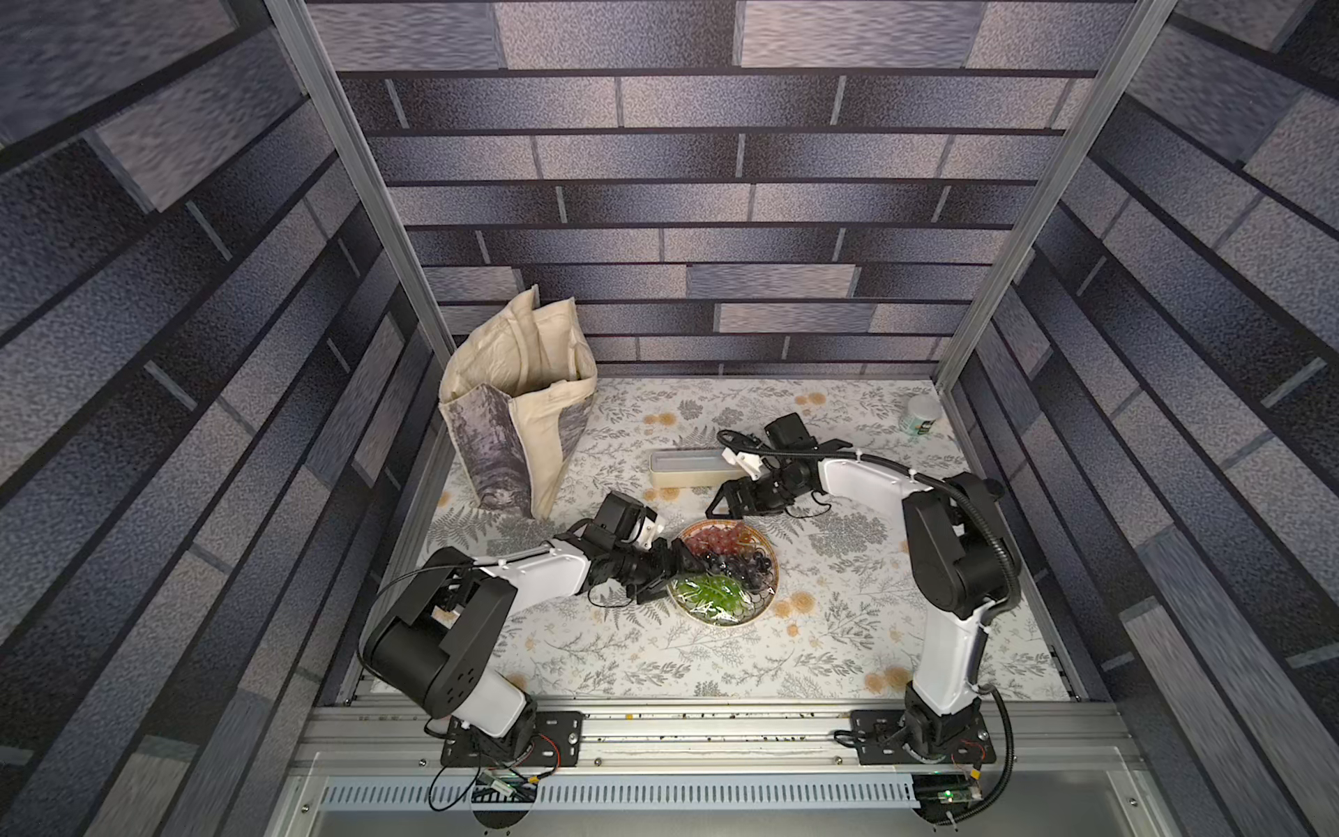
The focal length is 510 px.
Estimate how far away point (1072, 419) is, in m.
0.862
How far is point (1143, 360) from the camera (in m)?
0.729
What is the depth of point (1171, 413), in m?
0.687
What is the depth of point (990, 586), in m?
0.525
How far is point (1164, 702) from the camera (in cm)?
70.3
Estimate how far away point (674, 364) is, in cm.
125.1
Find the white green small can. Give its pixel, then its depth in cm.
(923, 411), 108.5 cm
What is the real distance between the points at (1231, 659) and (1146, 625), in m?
0.110
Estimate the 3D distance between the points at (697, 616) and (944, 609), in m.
0.415
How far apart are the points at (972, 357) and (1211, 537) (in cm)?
62.0
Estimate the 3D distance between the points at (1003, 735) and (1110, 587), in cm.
29.0
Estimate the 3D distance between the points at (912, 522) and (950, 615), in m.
0.104
